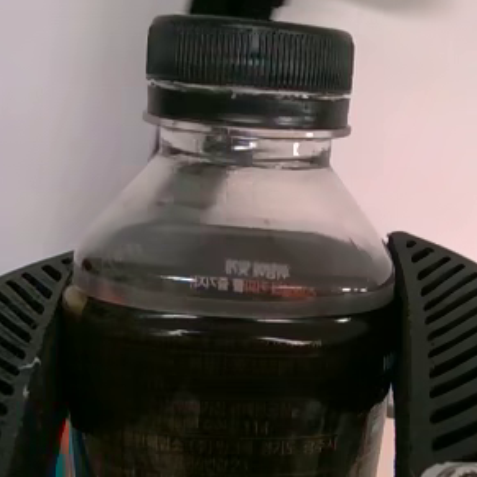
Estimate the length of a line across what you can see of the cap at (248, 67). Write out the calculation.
Real span ~ 1.6 cm
Opposite edges: (243, 124), (253, 20)
Span in the image = sqrt((253 - 243)**2 + (124 - 20)**2) = 104 px
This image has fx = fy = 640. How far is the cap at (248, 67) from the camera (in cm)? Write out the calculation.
Depth = focal length * real span / span in the image = 640 * 1.6 / 104 = 9.8 cm
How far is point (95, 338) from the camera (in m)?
0.099
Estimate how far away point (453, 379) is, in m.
0.093
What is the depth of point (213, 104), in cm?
10.3
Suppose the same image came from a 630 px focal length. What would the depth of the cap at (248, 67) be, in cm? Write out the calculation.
Depth = focal length * real span / span in the image = 630 * 1.6 / 104 = 9.7 cm
